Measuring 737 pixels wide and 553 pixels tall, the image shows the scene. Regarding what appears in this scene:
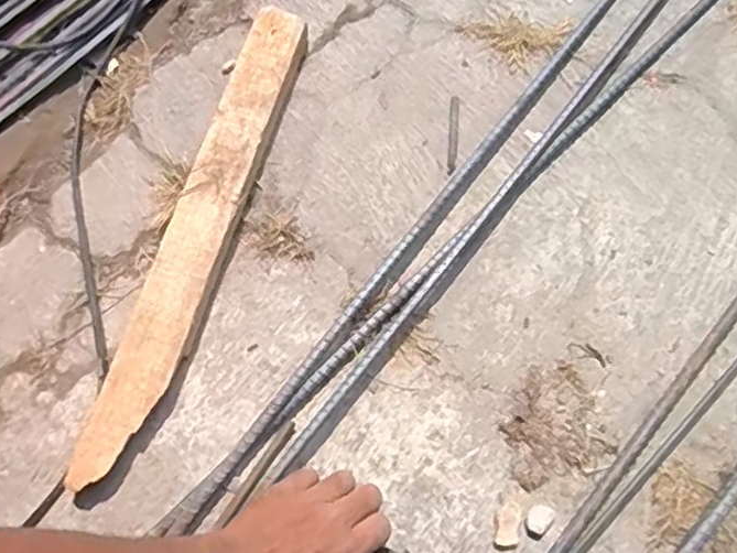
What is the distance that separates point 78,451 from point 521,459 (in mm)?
374

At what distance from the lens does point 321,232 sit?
683 millimetres

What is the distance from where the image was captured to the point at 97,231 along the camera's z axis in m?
0.68

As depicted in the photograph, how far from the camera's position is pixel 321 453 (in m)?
0.60

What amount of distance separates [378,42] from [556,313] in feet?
1.17

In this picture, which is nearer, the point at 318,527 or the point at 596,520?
the point at 318,527

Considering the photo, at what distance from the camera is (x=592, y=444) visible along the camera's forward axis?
60.2 centimetres

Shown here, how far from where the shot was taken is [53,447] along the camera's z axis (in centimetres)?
60.3

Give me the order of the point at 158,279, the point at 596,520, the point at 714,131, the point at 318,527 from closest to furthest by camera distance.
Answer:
the point at 318,527 < the point at 596,520 < the point at 158,279 < the point at 714,131

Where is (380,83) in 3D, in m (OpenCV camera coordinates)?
(0.013, -0.208, 0.750)

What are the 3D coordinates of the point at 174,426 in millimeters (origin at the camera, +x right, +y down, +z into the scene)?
(-170, 132, 609)

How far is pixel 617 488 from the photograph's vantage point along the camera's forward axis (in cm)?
58.5

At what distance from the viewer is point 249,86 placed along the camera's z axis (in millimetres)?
709

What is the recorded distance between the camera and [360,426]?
61.1 centimetres

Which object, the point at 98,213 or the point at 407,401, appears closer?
the point at 407,401

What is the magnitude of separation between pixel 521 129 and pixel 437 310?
217 millimetres

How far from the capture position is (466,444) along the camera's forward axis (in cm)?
60.7

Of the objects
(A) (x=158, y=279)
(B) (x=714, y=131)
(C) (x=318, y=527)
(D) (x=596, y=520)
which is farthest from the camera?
(B) (x=714, y=131)

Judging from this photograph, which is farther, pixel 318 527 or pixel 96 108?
pixel 96 108

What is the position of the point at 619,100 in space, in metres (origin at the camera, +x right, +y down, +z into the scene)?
(0.266, -0.186, 0.742)

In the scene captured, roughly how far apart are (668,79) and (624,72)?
51 mm

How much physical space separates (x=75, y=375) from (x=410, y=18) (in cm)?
51.4

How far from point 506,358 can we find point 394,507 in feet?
0.54
